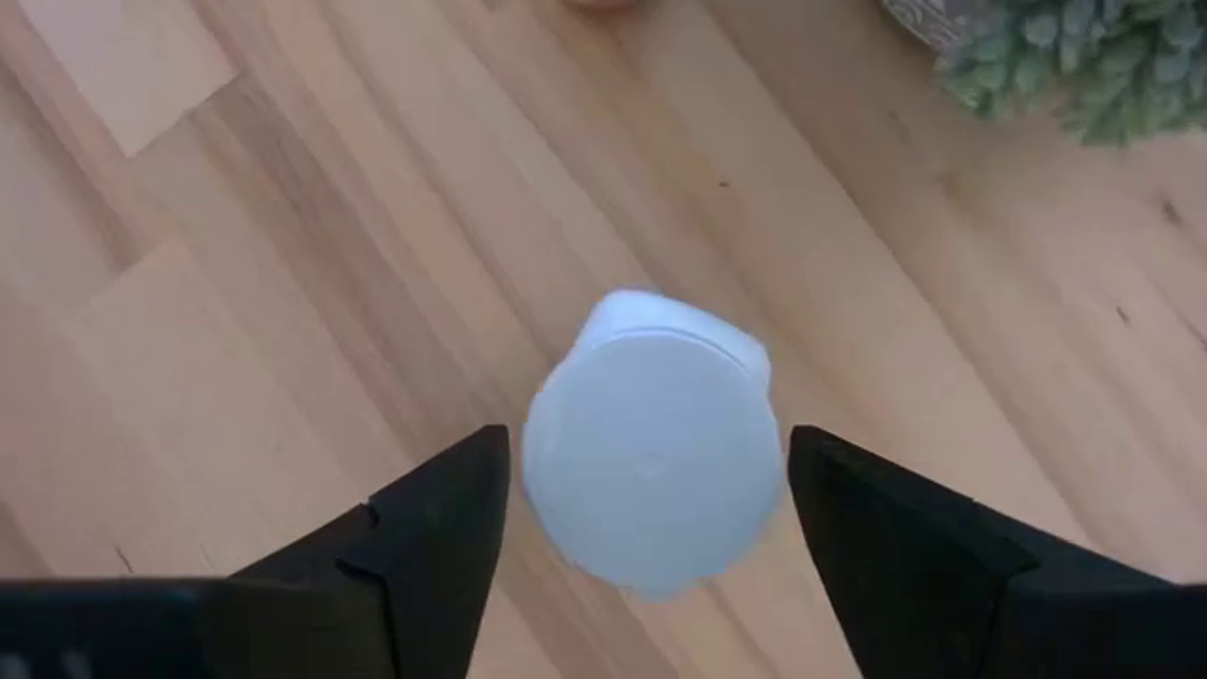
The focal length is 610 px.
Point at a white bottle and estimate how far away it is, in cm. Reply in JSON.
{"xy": [655, 453], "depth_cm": 9.9}
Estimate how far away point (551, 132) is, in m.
0.174
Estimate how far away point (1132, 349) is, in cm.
16.8
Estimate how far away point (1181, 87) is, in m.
0.101
